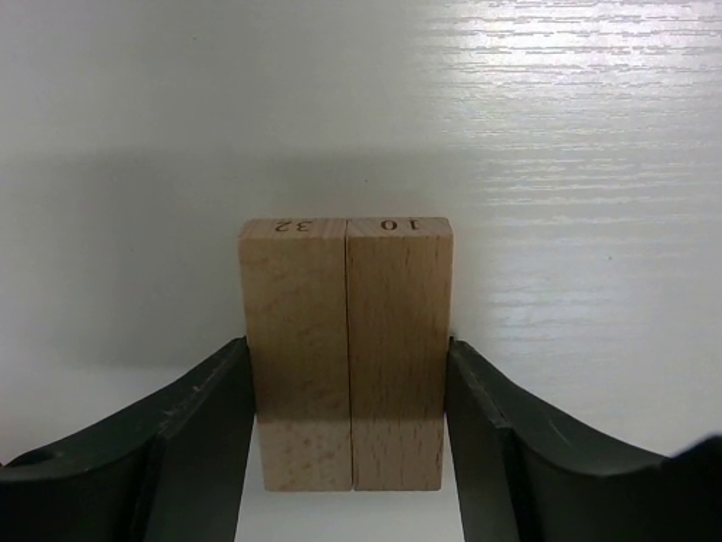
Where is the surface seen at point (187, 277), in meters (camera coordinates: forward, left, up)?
(0.142, 0.044, -0.002)

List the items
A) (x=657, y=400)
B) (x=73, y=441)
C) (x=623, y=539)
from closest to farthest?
(x=623, y=539) < (x=73, y=441) < (x=657, y=400)

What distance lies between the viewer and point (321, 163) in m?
0.13

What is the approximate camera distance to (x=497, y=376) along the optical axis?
110mm

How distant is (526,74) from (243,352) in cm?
9.0

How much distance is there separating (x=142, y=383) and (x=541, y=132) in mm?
123

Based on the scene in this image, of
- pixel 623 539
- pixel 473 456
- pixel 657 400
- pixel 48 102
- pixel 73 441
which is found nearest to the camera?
pixel 623 539

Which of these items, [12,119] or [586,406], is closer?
[12,119]

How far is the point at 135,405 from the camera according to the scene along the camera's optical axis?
9.8 cm

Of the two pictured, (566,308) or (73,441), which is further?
(566,308)

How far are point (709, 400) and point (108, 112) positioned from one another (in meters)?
0.17

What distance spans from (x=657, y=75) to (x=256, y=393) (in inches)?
4.65

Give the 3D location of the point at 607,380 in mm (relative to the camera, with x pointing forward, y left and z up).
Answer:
(150, -68, -30)

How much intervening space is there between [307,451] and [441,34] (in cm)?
10.5

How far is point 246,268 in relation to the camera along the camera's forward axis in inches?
4.94

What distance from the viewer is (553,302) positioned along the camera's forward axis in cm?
14.2

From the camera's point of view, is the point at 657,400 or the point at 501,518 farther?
the point at 657,400

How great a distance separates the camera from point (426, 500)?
0.549 feet

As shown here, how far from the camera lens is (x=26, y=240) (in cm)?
13.9

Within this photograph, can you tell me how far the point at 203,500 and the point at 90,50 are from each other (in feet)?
0.32

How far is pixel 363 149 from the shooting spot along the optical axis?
129 mm

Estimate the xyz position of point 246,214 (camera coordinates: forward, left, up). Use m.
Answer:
(0.135, 0.028, 0.013)

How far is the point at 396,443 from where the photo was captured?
142 mm
